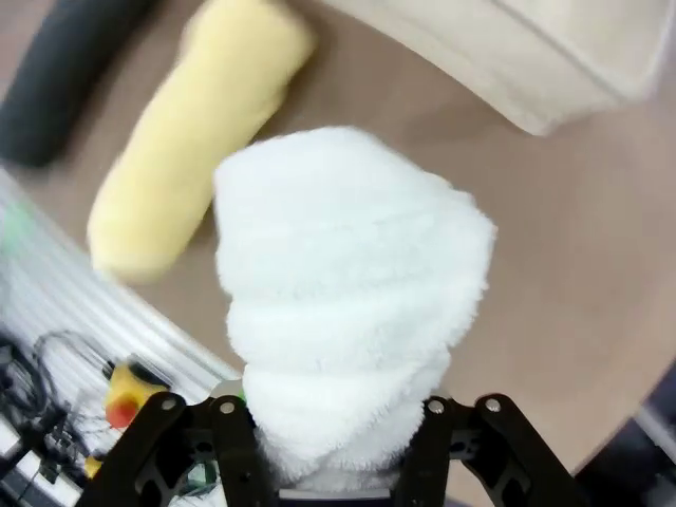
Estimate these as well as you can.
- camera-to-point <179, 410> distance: 9.6 cm.
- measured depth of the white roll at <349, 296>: 8.7 cm.
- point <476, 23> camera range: 17.5 cm.
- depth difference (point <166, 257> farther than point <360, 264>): 18.0 cm.
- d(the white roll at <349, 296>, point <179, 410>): 5.9 cm.
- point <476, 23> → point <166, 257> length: 25.9 cm.
